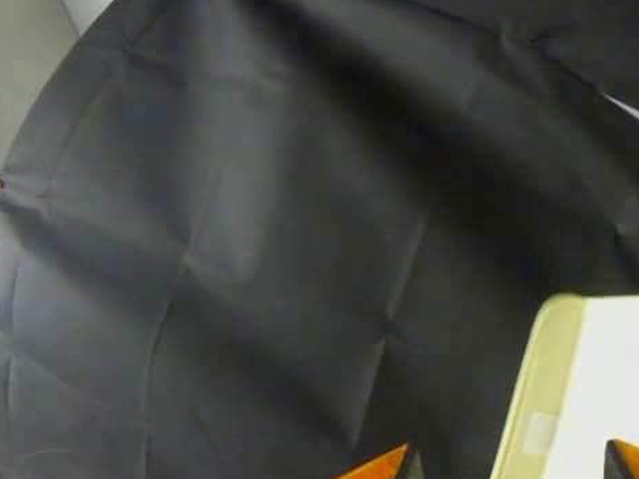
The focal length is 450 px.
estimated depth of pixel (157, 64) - 0.936m
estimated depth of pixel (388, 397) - 0.702m
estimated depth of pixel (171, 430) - 0.721m
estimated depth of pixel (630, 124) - 0.748m
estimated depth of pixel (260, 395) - 0.723m
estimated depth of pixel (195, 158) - 0.854m
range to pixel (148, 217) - 0.839m
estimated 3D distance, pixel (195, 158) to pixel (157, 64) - 0.332m
